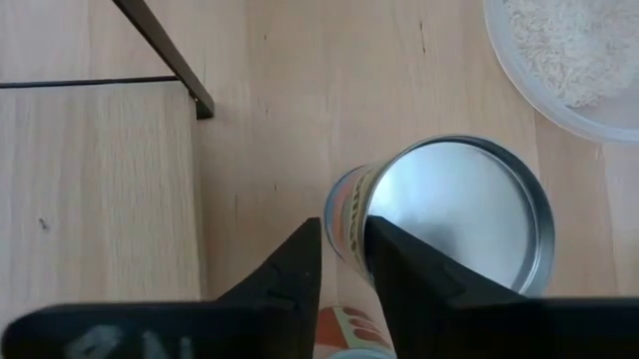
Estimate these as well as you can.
[INFO] offset from gripper axis to the can at (455,189): Right by 3.6 cm and up by 1.4 cm
[INFO] the can at (455,189) approach depth from fingertips: 0.5 cm
